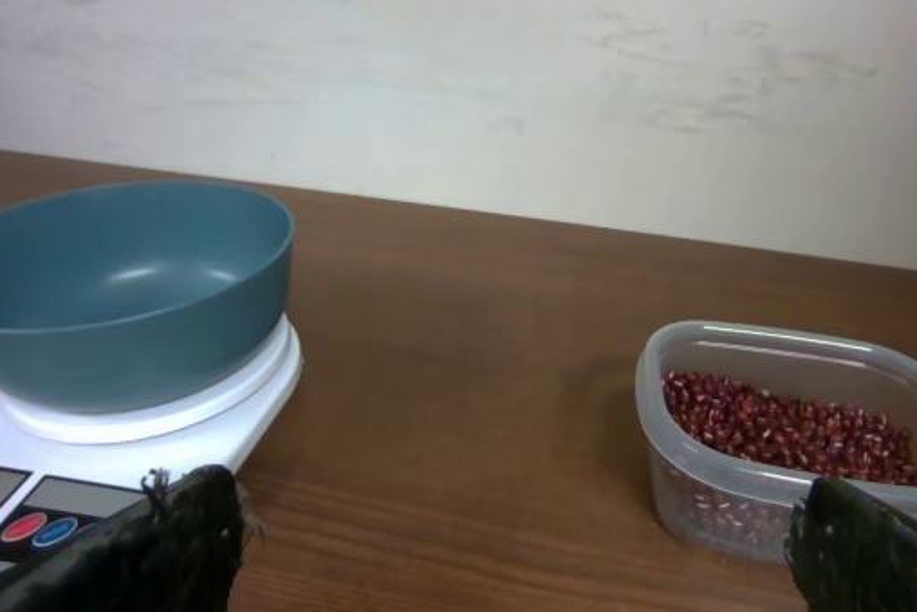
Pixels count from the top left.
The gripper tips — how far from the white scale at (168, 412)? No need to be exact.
26 centimeters.
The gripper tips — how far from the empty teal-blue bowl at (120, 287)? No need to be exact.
37 centimeters.
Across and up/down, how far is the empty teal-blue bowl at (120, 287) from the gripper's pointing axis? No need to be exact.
Left: 26 centimeters, then down: 8 centimeters.
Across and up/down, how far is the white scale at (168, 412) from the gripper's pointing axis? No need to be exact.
Left: 18 centimeters, then down: 11 centimeters.
